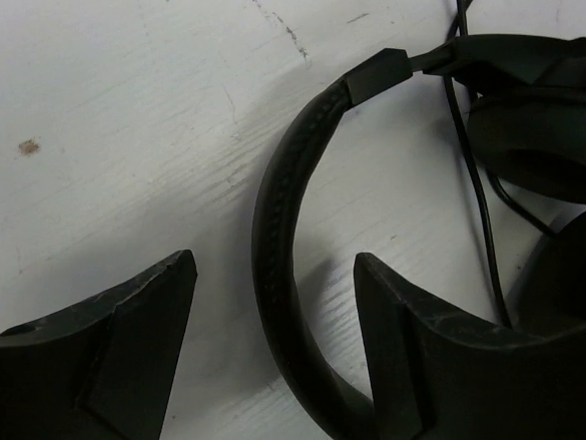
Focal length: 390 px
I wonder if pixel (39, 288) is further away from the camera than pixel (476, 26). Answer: no
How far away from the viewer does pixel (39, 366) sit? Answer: 58 mm
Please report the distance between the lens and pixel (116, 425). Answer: 83 mm
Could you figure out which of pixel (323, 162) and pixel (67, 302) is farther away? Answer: pixel (323, 162)
